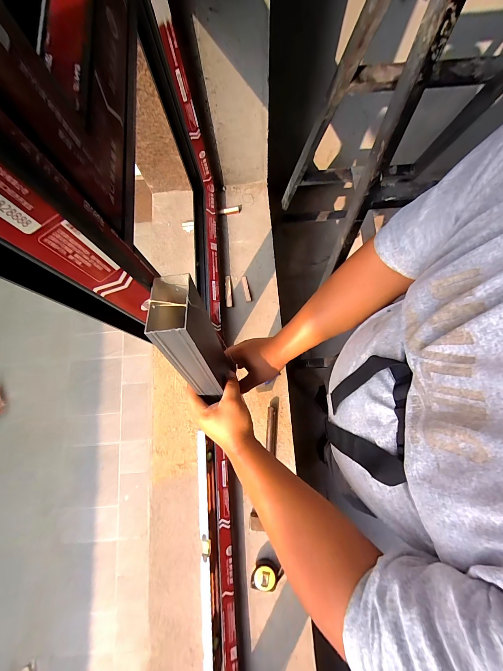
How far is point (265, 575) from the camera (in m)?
0.740
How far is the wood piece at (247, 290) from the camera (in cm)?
95.1
